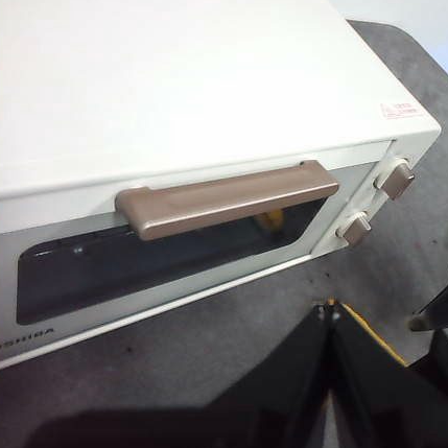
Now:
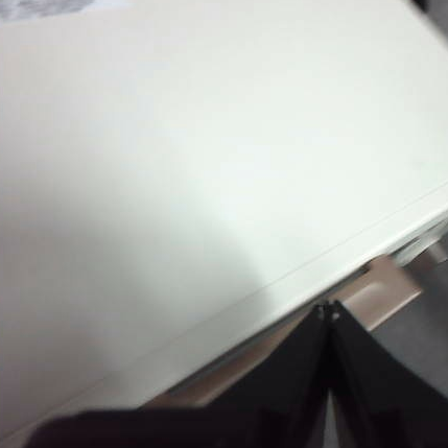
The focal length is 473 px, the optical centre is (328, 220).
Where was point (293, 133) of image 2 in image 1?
[258, 72]
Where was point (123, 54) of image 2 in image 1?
[144, 3]
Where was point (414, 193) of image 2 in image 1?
[341, 126]
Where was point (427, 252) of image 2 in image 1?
[356, 222]
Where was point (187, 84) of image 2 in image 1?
[186, 29]
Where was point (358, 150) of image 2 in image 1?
[304, 93]
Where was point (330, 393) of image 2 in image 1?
on the gripper
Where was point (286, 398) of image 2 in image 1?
on the gripper
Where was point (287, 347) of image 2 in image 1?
on the gripper
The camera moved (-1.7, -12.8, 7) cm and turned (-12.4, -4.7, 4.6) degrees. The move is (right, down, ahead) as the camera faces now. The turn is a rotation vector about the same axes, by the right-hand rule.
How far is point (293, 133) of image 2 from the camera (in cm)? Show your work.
Match in image 1: (258, 72)
Lens distortion: small
Corrected for the turn = (258, 72) rotated by (12.4, 4.7, -4.6) degrees = (276, -43)
Shift in y = -43 - 133 = -176 px
Pixels from centre = -43 - 220 = -263 px
Depth = (focal length * move down - pixels from centre * move ahead) / shift = (473 * (-12.8) - (-263) * 7) / (-176) = (-6054.4 - (-1841)) / (-176) = -4213.4 / (-176) = 23.9 cm
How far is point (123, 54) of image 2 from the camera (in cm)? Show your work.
Match in image 1: (144, 3)
Lens distortion: small
Corrected for the turn = (144, 3) rotated by (12.4, 4.7, -4.6) degrees = (144, -110)
Shift in y = -110 - 54 = -164 px
Pixels from centre = -110 - 220 = -330 px
Depth = (focal length * move down - pixels from centre * move ahead) / shift = (473 * (-12.8) - (-330) * 7) / (-164) = (-6054.4 - (-2310)) / (-164) = -3744.4 / (-164) = 22.8 cm
